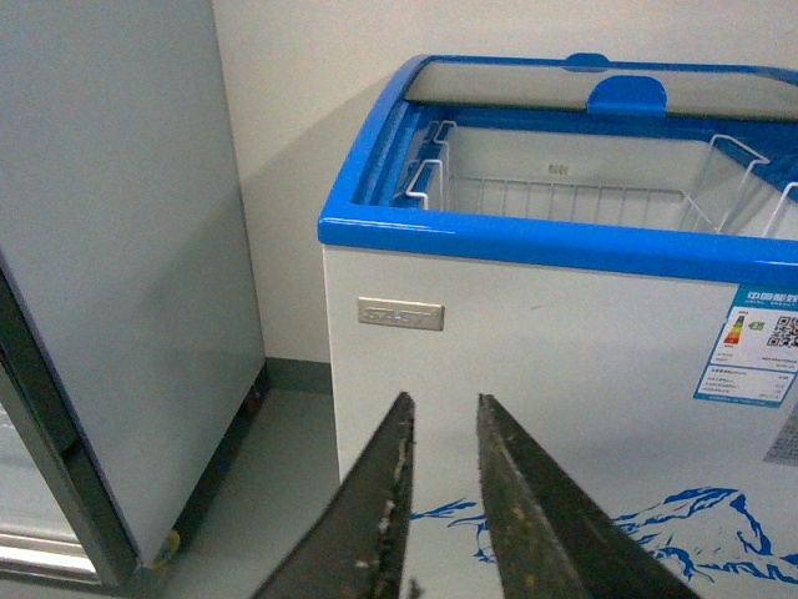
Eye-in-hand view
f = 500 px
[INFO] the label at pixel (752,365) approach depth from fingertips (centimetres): 22.7
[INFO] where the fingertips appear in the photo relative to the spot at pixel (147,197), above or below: below
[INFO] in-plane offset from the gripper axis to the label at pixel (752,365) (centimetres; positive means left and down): -26.3, 15.8
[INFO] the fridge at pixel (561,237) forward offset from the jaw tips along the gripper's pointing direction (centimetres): 25.4
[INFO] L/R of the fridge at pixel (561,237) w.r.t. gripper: right
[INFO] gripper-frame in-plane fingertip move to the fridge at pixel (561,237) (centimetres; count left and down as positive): -10.8, 6.5
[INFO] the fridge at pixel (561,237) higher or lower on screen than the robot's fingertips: higher
